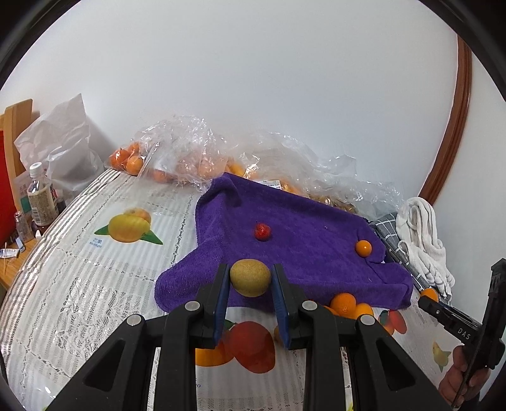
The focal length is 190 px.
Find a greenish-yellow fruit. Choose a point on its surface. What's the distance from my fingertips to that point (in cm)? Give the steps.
Where the fingertips would meet: at (249, 269), depth ~ 13.1 cm
Greenish-yellow fruit: at (250, 276), depth ~ 10.9 cm
Ahead = object depth - fingertip depth = 10.9 - 13.1 = -2.2 cm
Right of the fingertips ~ 0.0 cm
Down from the fingertips ~ -0.2 cm
Straight-line distance = sqrt(ahead**2 + right**2 + down**2) = sqrt((-2.2)**2 + 0.0**2 + (-0.2)**2) = 2.2 cm
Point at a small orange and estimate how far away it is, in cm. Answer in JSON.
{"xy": [343, 303], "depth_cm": 17.7}
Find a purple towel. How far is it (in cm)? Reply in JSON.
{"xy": [313, 240], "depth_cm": 31.3}
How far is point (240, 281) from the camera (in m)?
0.109
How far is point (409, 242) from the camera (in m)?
0.371
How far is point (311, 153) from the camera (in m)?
0.397
